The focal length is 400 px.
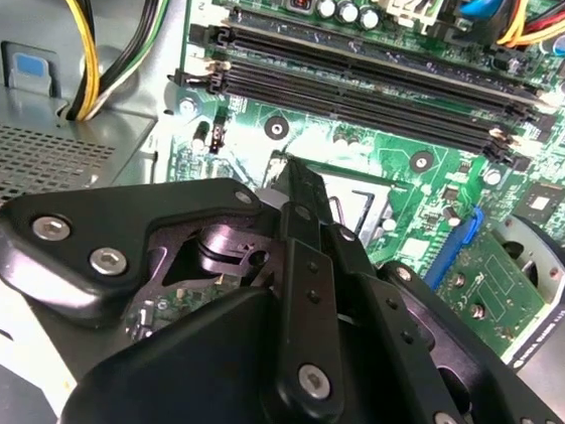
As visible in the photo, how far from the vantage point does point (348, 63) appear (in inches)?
6.72

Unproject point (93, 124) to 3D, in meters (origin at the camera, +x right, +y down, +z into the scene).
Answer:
(-0.086, -0.040, 0.178)

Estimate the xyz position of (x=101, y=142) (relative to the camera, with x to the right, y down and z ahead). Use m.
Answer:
(-0.076, -0.029, 0.165)

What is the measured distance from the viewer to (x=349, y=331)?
0.306 ft

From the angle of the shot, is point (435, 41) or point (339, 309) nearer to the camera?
point (339, 309)

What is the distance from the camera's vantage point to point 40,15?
17.4cm

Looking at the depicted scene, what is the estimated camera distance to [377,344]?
3.35 inches

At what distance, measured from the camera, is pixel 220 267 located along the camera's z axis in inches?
4.50

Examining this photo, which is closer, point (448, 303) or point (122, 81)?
point (122, 81)

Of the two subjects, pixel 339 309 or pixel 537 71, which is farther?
pixel 537 71

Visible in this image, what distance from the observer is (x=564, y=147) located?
7.84 inches

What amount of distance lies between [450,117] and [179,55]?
12.9cm

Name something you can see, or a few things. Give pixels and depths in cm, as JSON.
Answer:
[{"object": "perforated metal panel", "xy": [19, 176], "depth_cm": 13.1}]

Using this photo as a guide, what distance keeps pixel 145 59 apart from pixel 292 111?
0.238 feet

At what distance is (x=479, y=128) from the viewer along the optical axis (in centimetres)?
19.0

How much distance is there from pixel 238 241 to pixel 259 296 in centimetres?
2.8

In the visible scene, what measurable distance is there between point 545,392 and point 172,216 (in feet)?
0.963

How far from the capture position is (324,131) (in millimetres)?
195
